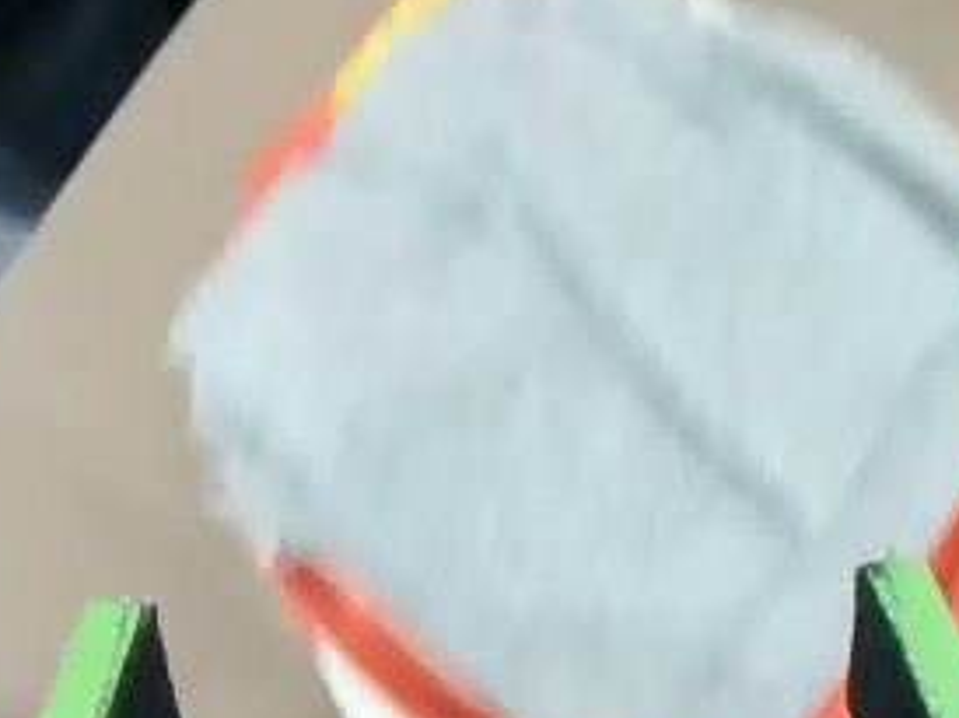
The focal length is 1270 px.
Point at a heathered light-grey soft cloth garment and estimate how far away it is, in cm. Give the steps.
Location: (638, 316)
Opposite edges: (410, 632), (841, 41)
Span in the image = sqrt((841 - 410)^2 + (632 - 41)^2) = 731 px
Physical span: about 17.1 cm
Distance from the camera = focal length * physical span / span in the image = 1270 * 17.1 / 731 = 29.7 cm
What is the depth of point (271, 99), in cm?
49.9
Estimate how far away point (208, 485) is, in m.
0.46
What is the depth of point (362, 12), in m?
0.50
